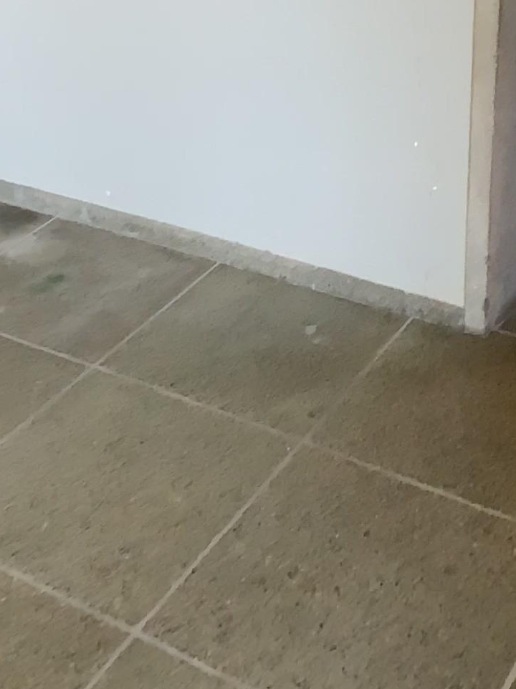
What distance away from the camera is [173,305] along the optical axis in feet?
11.4

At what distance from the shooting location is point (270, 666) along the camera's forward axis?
236cm

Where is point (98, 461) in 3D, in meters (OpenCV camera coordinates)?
(-0.40, 0.29, 2.91)

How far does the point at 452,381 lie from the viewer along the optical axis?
10.1 feet

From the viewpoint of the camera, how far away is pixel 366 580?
8.30 feet

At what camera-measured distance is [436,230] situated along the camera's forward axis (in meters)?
3.16

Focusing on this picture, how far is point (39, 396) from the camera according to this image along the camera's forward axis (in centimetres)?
315

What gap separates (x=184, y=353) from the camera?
326 centimetres

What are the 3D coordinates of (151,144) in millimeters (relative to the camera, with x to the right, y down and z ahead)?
(-339, -638, 3623)

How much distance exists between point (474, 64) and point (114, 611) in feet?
5.03

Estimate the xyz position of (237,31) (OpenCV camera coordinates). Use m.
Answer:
(-0.06, -0.89, 3.19)

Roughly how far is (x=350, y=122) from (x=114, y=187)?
1.01 metres

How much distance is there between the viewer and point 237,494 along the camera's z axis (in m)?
2.78

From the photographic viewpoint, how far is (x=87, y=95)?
12.0 feet
